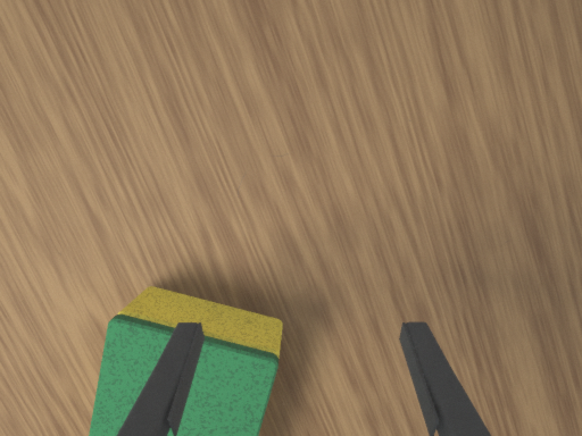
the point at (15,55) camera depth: 161 mm.
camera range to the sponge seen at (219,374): 147 mm.
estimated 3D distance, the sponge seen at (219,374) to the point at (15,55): 176 mm.
